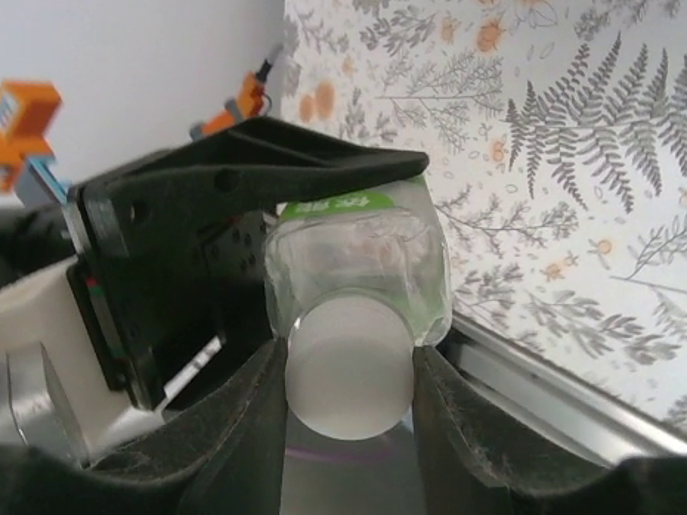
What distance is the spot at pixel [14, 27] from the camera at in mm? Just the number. 598
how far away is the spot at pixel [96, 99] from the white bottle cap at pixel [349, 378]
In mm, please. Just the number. 622
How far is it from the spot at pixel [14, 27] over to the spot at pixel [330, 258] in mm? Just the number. 580
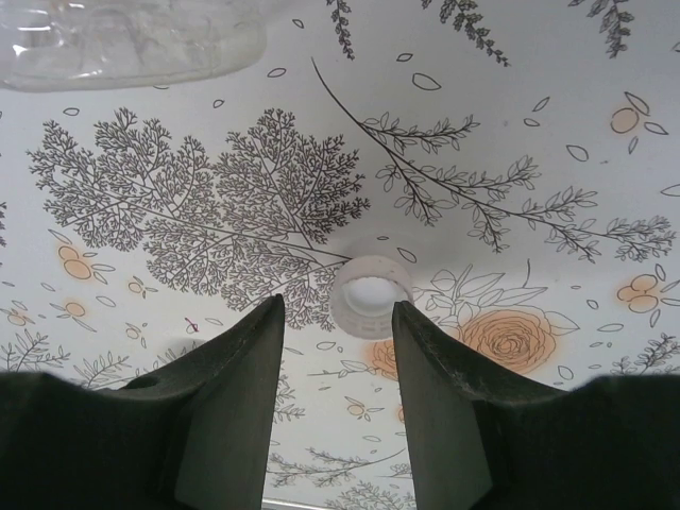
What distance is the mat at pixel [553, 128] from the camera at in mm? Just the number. 123
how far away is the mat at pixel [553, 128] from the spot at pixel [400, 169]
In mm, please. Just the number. 47
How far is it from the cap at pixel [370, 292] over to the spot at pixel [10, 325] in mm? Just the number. 174
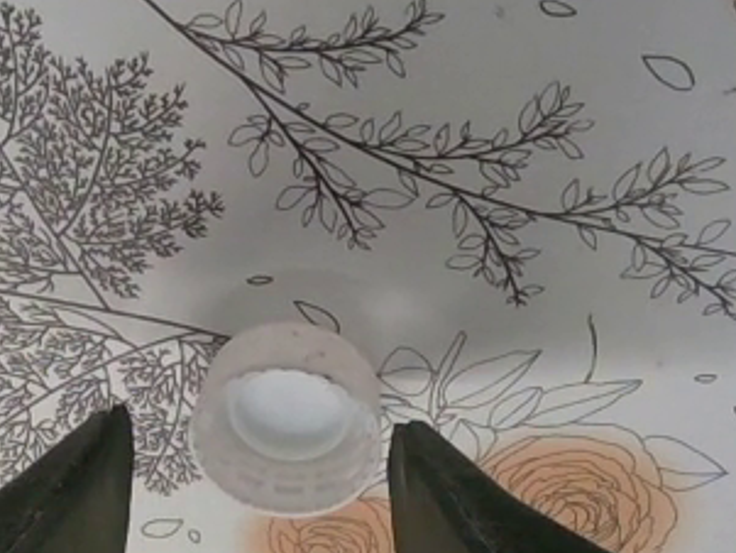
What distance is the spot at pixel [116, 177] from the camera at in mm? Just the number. 145
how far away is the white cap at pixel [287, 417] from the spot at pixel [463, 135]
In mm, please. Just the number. 50
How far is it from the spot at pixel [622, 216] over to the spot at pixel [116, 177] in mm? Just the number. 76
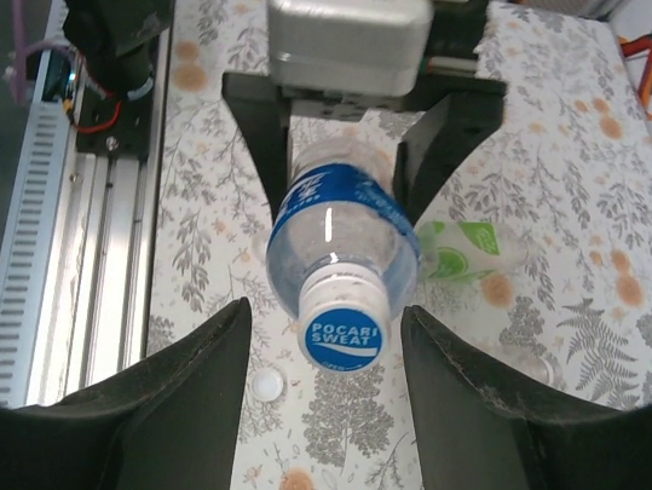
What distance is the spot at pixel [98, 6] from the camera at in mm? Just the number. 397
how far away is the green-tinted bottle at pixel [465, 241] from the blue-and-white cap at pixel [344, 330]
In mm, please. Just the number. 377
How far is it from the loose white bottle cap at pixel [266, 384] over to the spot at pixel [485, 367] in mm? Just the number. 378
